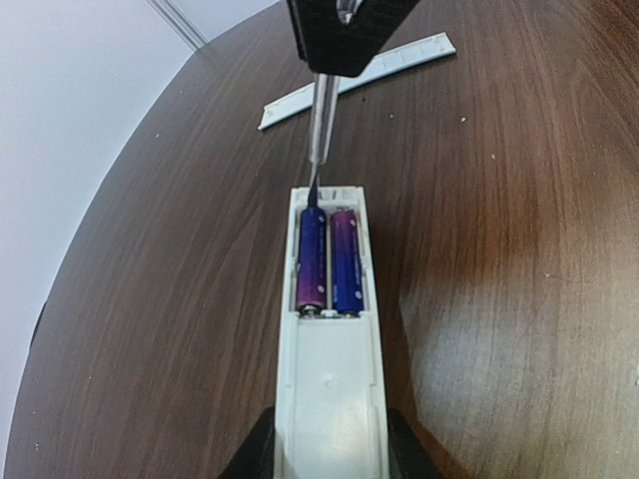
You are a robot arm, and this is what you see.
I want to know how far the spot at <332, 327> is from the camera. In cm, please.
Roughly 9.5 cm from the viewpoint.
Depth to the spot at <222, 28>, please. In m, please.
Close to 0.599 m.
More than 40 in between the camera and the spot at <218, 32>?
No.
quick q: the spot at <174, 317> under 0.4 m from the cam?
Yes.
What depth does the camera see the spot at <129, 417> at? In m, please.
I'd say 0.168 m.
